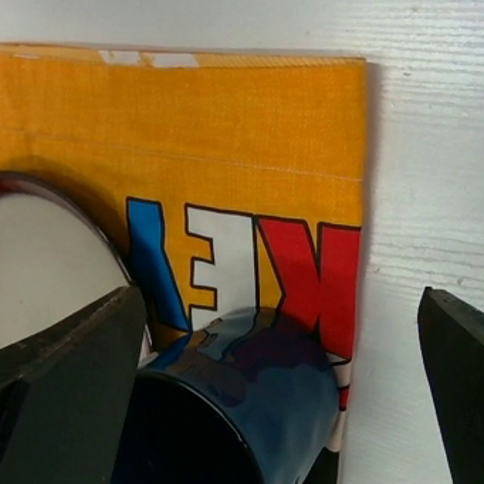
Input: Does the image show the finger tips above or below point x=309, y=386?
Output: above
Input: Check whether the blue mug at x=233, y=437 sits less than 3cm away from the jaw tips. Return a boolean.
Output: false
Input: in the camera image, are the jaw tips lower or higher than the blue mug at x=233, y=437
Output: higher
